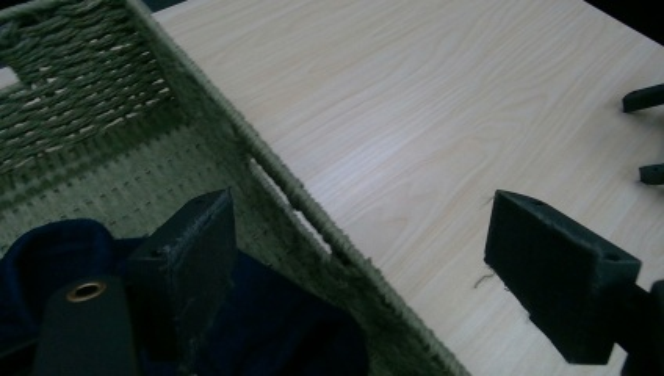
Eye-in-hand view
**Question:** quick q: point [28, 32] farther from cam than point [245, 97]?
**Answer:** no

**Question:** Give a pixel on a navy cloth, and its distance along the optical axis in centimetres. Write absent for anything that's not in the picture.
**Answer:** [284, 329], 20.7 centimeters

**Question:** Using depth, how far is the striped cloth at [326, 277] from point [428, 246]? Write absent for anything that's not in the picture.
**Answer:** absent

